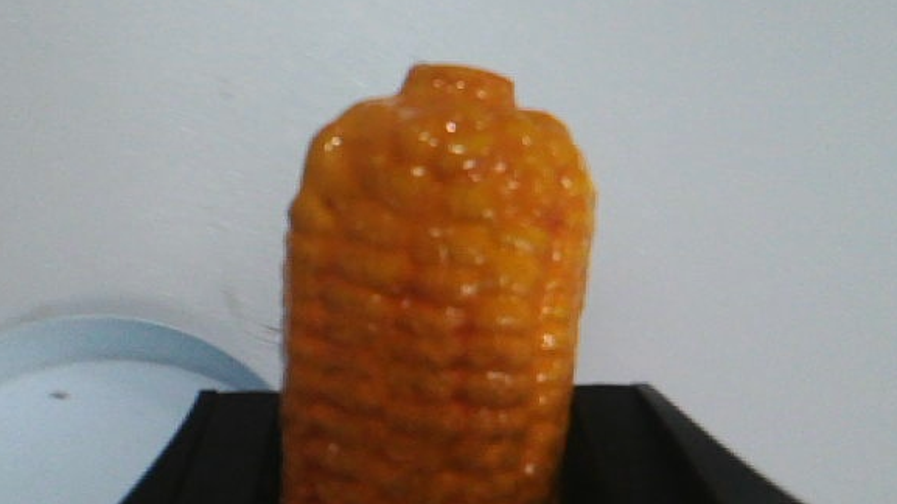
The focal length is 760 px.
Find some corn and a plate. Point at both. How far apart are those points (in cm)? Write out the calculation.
Corn: pixel (443, 206), depth ≈ 9.2 cm
Plate: pixel (42, 423), depth ≈ 27.5 cm
Gap across the image ≈ 15.3 cm
Depth gap = 27.5 - 9.2 = 18.3 cm
Distance = √(gap across the image² + depth gap²) = √(15.3² + 18.3²) = 23.9 cm
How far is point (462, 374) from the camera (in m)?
0.093
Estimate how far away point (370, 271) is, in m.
0.093
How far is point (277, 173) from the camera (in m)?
0.313
